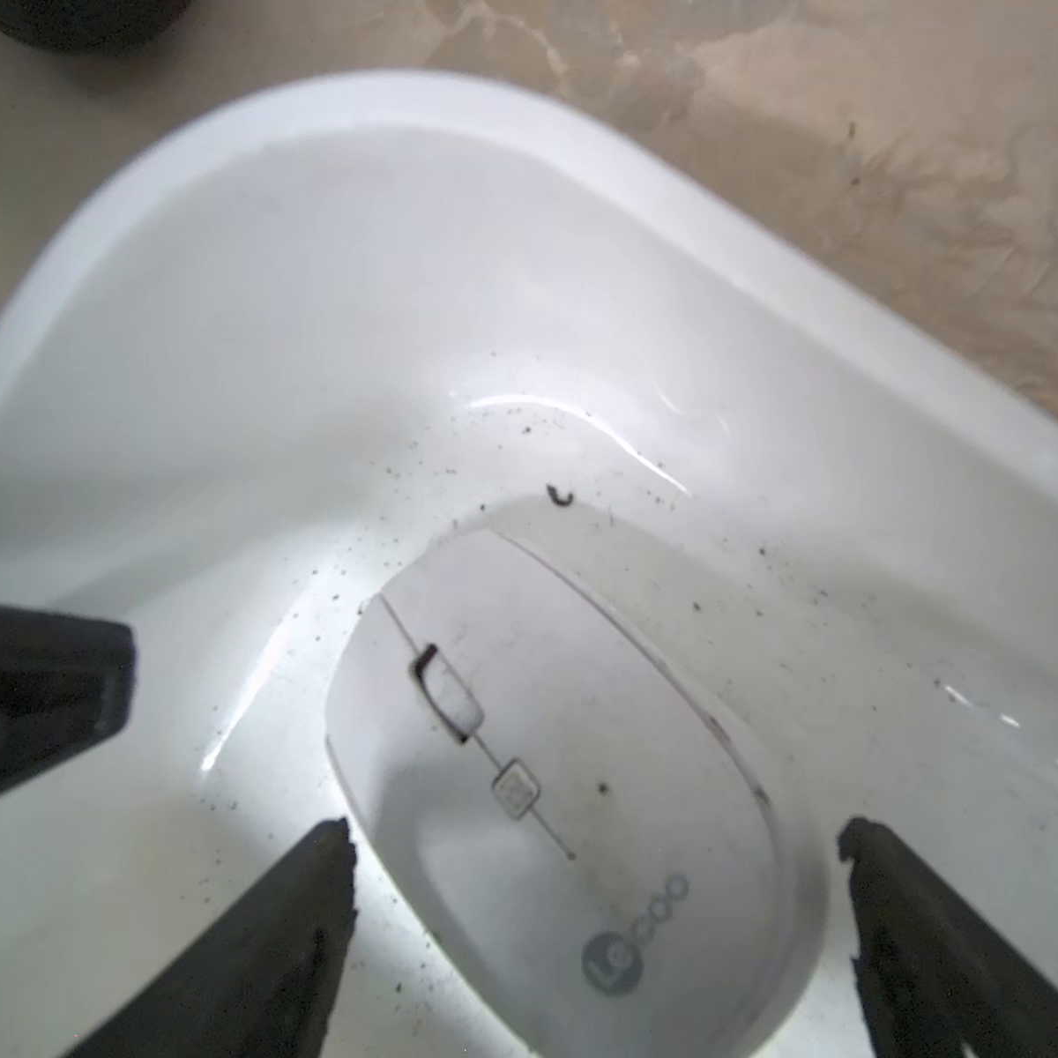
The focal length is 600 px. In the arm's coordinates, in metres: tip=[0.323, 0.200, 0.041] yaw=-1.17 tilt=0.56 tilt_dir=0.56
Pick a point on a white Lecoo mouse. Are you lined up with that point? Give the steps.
White Lecoo mouse: pixel (568, 778)
Spot straight below the gripper: (603, 862)
Error right in the image ≈ -0.006 m
Error up in the image ≈ 0.012 m
Image right, in the arm's axes = (cos(yaw), sin(yaw)) = (cos(-1.17), sin(-1.17)) = (0.390, -0.921)
Image up, in the arm's axes = (-sin(yaw), cos(yaw)) = (0.921, 0.390)
Move = error right × image right + error up × image up = -0.006 × (0.390, -0.921) + 0.012 × (0.921, 0.390) = (0.009, 0.010) m
Goal = tip + move = (0.323, 0.200) + (0.009, 0.010) = (0.332, 0.210) m
Length of the move = √(0.009² + 0.010²) = 0.013 m
Lined up (within 0.02 m)? 0.013 < 0.02, so yes
